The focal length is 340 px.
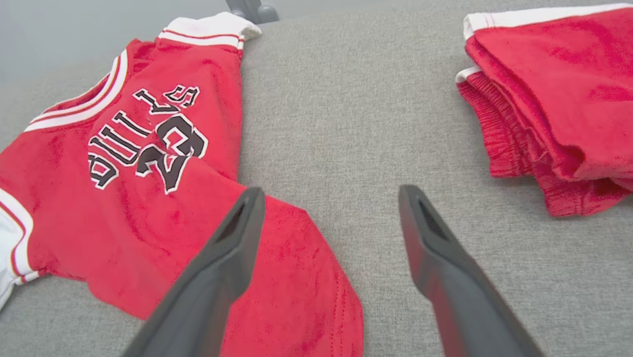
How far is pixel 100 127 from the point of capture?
1.086 feet

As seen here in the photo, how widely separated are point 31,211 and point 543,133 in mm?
408

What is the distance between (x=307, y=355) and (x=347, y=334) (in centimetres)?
2.4

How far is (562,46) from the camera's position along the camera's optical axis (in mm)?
229

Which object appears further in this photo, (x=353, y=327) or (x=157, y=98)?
(x=157, y=98)

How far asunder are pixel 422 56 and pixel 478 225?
0.562 feet

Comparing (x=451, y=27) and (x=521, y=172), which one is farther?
(x=451, y=27)

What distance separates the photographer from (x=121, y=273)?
0.790 feet

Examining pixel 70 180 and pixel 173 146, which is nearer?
pixel 173 146

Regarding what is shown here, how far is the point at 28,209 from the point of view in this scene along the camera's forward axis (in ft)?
1.01

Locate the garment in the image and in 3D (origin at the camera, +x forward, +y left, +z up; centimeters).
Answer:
[153, 198], at (25.5, 12.2, -1.5)

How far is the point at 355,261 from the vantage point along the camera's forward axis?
0.721 ft

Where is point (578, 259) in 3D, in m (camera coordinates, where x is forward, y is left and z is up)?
(0.190, -0.149, -0.046)

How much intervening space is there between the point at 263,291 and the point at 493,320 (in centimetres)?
14.9

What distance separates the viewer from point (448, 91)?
0.28 m

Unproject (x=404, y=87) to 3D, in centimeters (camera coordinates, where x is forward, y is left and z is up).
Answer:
(29.0, -7.6, 7.8)

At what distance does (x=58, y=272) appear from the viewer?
10.55 inches

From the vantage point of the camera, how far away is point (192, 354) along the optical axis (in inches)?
2.40
